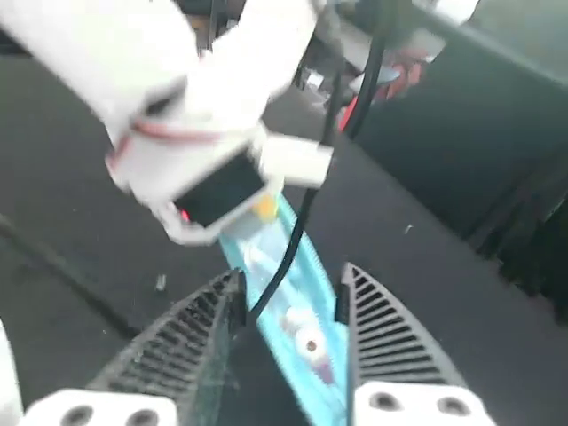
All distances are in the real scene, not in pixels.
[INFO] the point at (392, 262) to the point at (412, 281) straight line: 2.9cm
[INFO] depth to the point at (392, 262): 45.2cm
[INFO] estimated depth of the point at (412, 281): 43.9cm
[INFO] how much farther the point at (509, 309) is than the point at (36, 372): 17.2cm
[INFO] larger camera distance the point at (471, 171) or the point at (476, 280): the point at (471, 171)
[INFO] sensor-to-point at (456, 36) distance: 63.4cm
